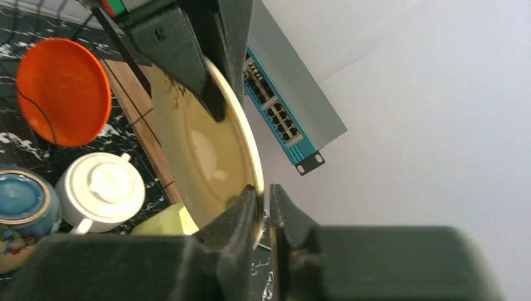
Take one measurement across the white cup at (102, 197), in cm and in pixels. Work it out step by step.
Real size ≈ 10.8 cm
Opposite edges: (91, 153), (111, 229)
Size in pixels = √((111 - 91)² + (229 - 153)²) = 79 px
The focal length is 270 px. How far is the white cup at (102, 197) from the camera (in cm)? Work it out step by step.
Depth = focal length · real size / size in pixels = 270 · 10.8 / 79 = 36.9 cm
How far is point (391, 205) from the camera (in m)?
0.68
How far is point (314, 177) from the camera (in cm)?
74.4
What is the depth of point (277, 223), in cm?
9.1
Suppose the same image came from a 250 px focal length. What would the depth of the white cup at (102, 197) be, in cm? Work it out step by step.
Depth = focal length · real size / size in pixels = 250 · 10.8 / 79 = 34.2 cm
